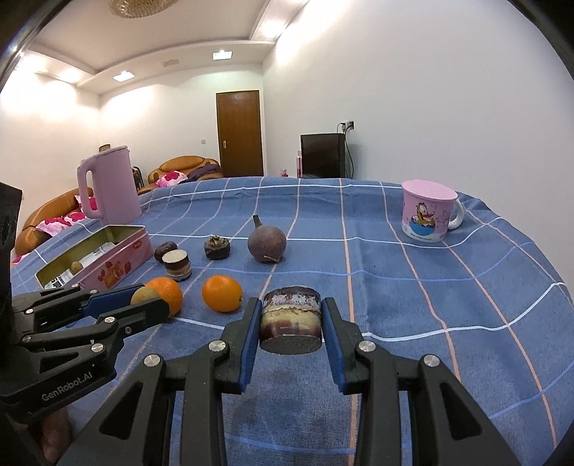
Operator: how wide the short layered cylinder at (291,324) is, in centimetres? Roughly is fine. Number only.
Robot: 3
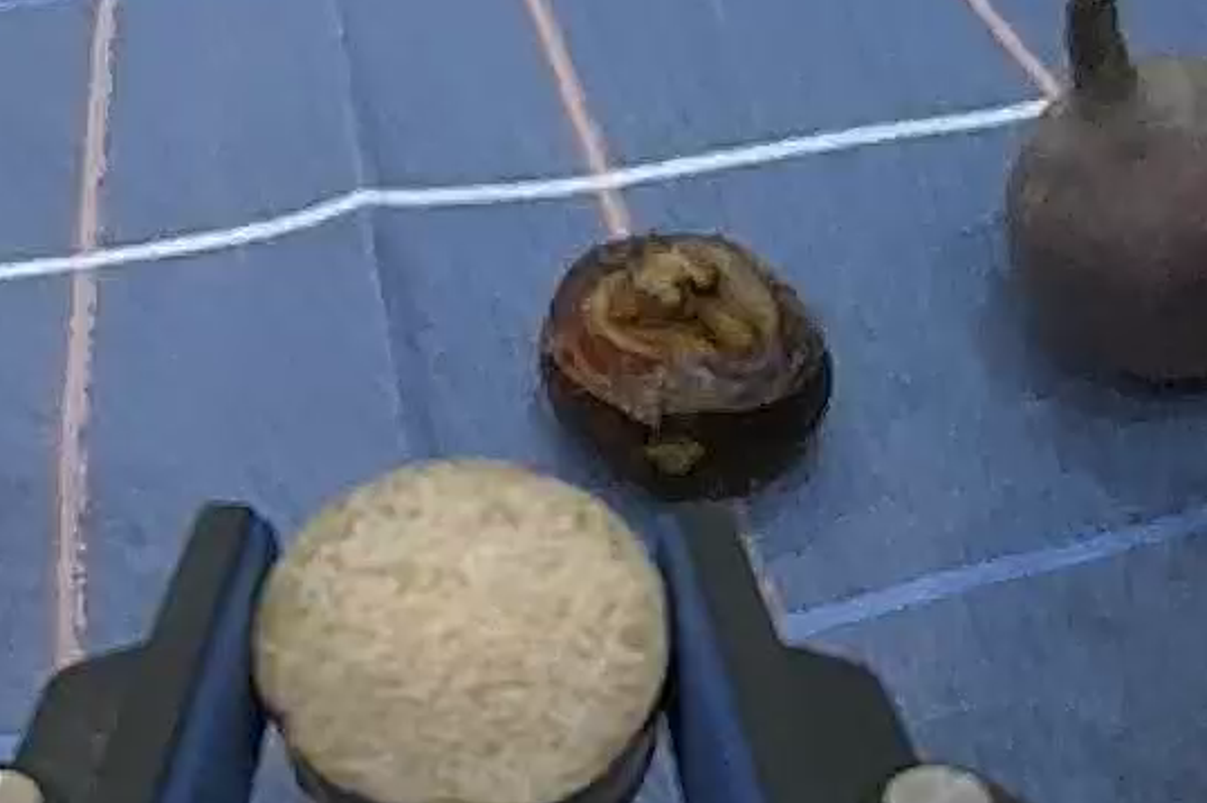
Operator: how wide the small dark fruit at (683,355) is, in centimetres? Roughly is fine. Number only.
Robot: 4
